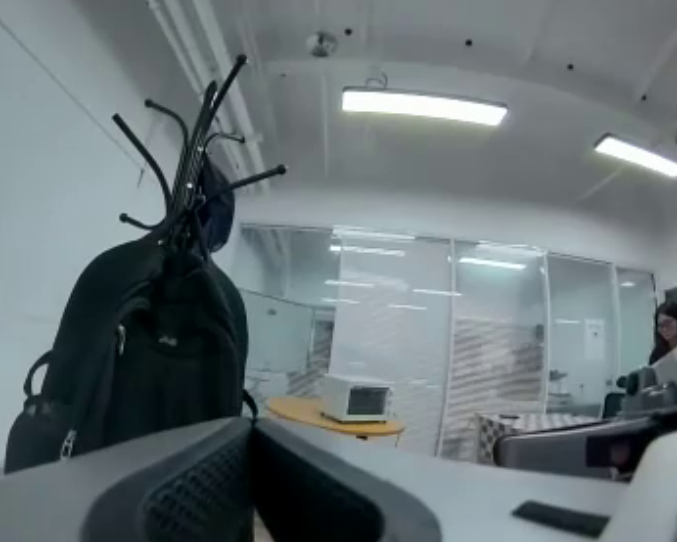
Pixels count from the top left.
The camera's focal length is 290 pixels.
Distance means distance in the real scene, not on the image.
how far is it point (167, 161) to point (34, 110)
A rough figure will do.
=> Approximately 1.2 metres.
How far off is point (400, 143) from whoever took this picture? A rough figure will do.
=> It's about 3.2 metres away.
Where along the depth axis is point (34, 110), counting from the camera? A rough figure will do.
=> The camera is 0.7 metres from point (34, 110).
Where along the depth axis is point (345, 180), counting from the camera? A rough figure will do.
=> 3.1 metres, roughly.
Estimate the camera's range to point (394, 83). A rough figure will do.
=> The camera is 2.5 metres from point (394, 83).
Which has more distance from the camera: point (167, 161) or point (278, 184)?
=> Point (278, 184) is the farther one.
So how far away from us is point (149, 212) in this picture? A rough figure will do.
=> Approximately 1.7 metres.
